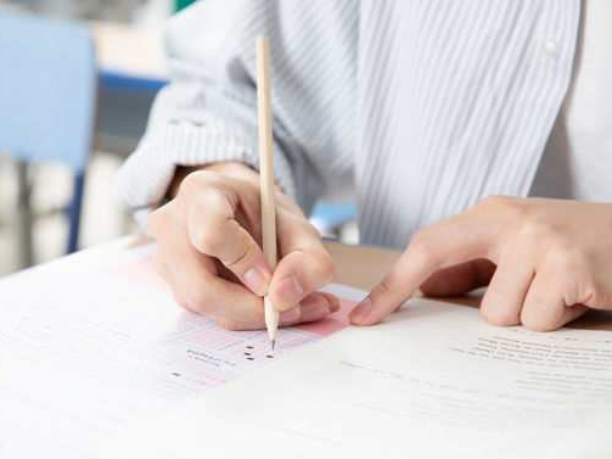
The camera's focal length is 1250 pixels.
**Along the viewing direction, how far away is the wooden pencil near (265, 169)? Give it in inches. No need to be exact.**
26 inches

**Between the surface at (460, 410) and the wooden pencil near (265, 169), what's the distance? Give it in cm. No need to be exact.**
17 centimetres

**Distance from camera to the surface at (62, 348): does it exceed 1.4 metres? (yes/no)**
no

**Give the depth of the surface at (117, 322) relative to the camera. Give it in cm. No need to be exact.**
69 centimetres

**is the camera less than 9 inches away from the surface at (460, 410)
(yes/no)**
no

